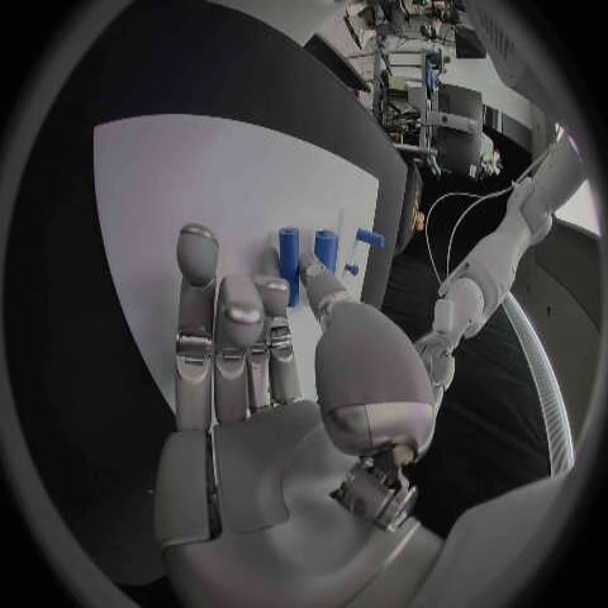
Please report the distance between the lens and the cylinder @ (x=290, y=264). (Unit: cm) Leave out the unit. 14.0
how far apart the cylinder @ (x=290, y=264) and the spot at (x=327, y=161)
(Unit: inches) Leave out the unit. 4.5
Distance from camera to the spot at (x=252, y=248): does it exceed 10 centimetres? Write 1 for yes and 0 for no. 1
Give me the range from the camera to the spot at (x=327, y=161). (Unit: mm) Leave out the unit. 167
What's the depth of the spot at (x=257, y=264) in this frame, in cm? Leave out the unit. 13.9
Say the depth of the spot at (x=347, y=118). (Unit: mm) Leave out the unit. 172
